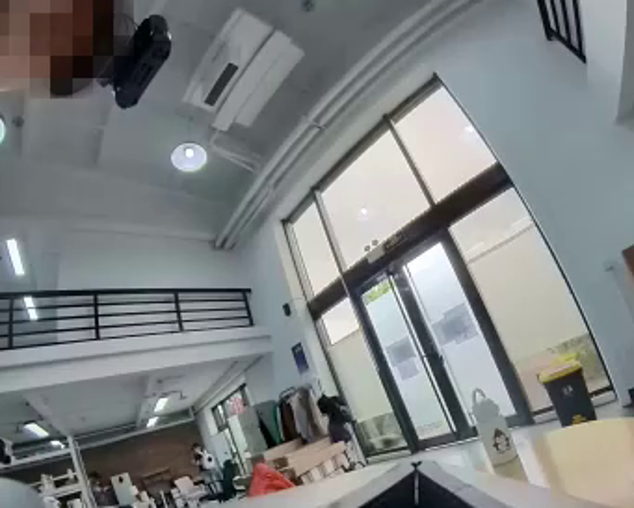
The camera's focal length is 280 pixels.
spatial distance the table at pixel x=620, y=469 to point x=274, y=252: 5.0 metres
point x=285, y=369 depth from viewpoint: 4.5 metres
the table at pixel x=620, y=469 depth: 0.2 metres
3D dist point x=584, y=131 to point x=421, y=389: 3.3 metres
